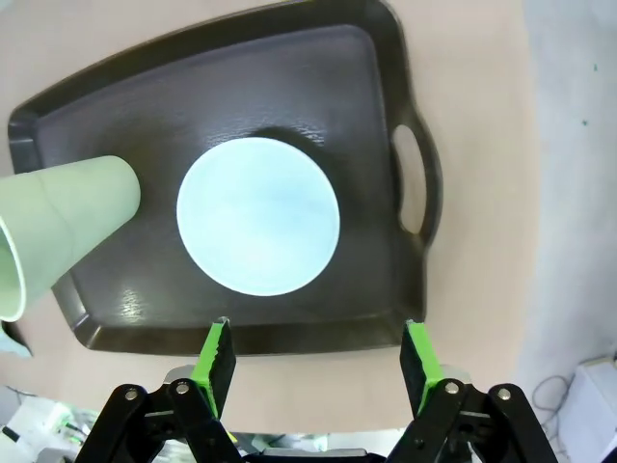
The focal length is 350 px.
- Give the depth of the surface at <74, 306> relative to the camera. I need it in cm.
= 34.1
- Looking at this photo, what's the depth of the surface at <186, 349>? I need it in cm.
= 32.8
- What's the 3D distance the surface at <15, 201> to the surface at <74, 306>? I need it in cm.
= 24.8
